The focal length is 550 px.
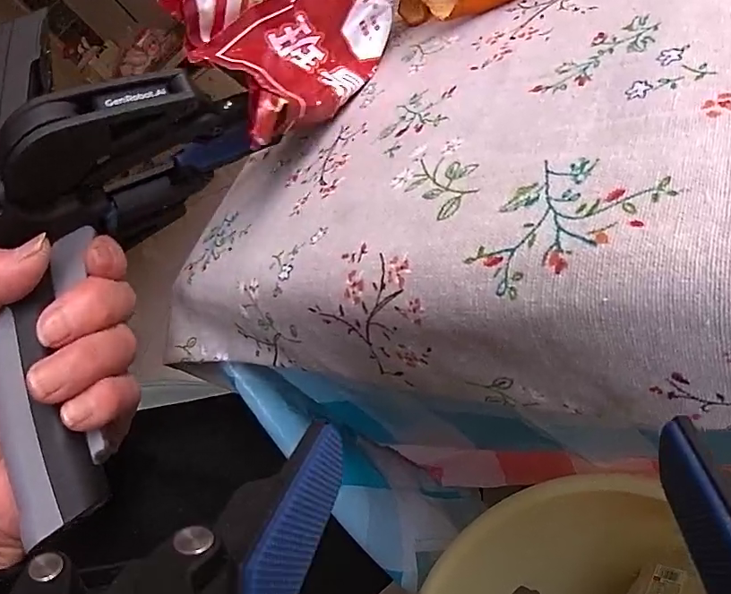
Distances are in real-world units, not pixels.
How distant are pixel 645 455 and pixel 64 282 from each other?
25.0cm

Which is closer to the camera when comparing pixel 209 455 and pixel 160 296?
pixel 209 455

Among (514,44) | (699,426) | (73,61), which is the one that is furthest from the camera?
(73,61)

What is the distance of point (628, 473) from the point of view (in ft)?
0.790

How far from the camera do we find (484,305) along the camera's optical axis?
142mm

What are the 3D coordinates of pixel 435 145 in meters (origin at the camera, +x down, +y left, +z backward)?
(-0.056, -0.025, -0.198)

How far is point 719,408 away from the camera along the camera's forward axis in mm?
111

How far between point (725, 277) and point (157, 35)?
255.4 centimetres

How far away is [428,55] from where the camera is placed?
257 millimetres

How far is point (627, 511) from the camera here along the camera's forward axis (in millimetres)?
272

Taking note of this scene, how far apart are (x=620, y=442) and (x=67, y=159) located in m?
0.244

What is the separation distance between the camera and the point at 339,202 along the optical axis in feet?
0.719

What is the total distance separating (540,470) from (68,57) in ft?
11.188

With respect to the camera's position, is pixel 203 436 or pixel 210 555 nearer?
pixel 210 555

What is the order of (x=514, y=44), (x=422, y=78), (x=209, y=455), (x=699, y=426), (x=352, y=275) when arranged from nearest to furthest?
(x=699, y=426) → (x=352, y=275) → (x=514, y=44) → (x=422, y=78) → (x=209, y=455)

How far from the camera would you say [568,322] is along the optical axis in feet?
0.408

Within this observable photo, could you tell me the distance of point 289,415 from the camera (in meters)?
0.322

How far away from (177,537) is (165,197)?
0.725 feet

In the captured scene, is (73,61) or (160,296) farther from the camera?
(73,61)

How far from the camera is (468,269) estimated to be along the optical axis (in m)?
0.147

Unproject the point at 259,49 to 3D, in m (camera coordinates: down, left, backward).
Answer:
(-0.115, 0.055, -0.241)

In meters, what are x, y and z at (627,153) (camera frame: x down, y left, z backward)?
(-0.038, -0.068, -0.130)

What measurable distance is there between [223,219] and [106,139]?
11.6 cm
